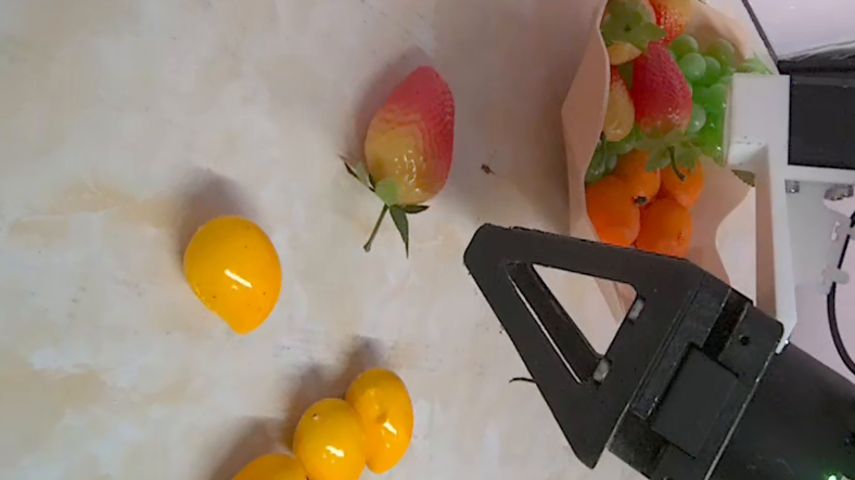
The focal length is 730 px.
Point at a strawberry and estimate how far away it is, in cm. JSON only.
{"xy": [406, 172], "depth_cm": 29.5}
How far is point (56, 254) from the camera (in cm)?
20.2
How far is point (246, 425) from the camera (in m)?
0.257
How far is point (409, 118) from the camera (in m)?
0.297
